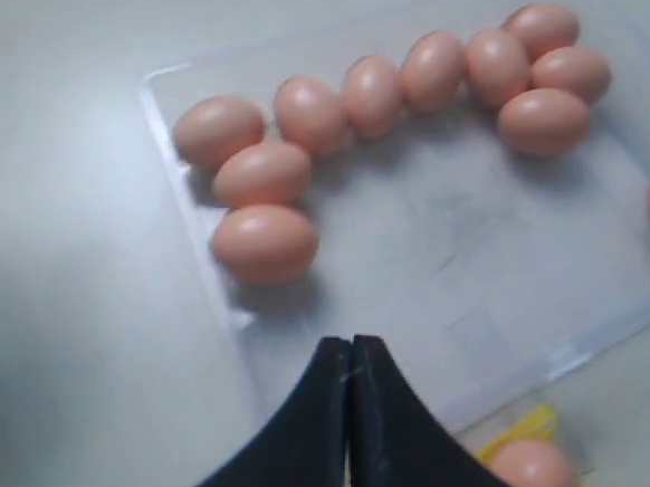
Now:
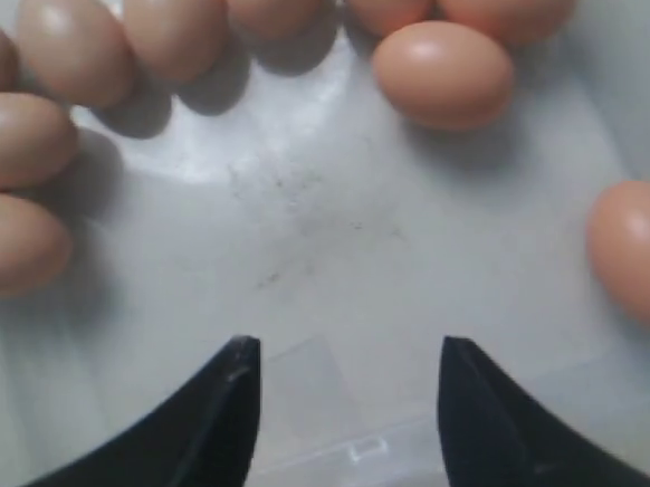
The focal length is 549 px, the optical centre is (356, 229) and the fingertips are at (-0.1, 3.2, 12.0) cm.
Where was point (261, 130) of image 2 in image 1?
[420, 172]
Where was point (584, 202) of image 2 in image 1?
[632, 197]
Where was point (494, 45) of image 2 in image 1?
[576, 98]
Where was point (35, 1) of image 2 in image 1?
[289, 88]
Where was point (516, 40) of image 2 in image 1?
[585, 97]
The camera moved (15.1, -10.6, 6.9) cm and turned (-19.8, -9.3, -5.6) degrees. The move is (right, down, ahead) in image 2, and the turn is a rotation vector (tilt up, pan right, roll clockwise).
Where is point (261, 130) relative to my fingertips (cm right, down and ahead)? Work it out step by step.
Same point in image 1: (420, 172)
Lens distortion: small
Without the rotation = (420, 172) rotated by (19.8, 9.3, 5.6) degrees = (542, -29)
Parallax in x = 542 - 261 = 281 px
Pixels from centre = 542 - 356 = 186 px
Depth = (focal length * move right - pixels from centre * move ahead) / parallax = (549 * 15.1 - 186 * 6.9) / 281 = (8289.9 - 1283.4) / 281 = 7006.5 / 281 = 24.9 cm
Right of the camera = (x - centre x) * depth / focal length = (261 - 356) * 24.9 / 549 = -4.3 cm
Down from the camera = (y - centre y) * depth / focal length = (130 - 229) * 24.9 / 549 = -4.5 cm
From the fingertips = (right, down, depth) - fingertips = (-4.3, -4.5, 24.9) - (-0.1, 3.2, 12.0) = (-4.2, -7.7, 12.9) cm
If I closed now, would that point be between the fingertips? no
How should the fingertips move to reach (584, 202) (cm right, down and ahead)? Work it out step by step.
Same point in image 1: (632, 197)
Lens distortion: small
Without the rotation = (632, 197) rotated by (19.8, 9.3, 5.6) degrees = (797, 18)
Parallax in x = 797 - 584 = 213 px
Pixels from centre = 797 - 356 = 441 px
Depth = (focal length * move right - pixels from centre * move ahead) / parallax = (549 * 15.1 - 441 * 6.9) / 213 = (8289.9 - 3042.9) / 213 = 5247 / 213 = 24.6 cm
Right of the camera = (x - centre x) * depth / focal length = (584 - 356) * 24.6 / 549 = 10.2 cm
Down from the camera = (y - centre y) * depth / focal length = (202 - 229) * 24.6 / 549 = -1.2 cm
From the fingertips = (right, down, depth) - fingertips = (10.2, -1.2, 24.6) - (-0.1, 3.2, 12.0) = (10.3, -4.4, 12.6) cm
If I closed now, would that point be between the fingertips? no
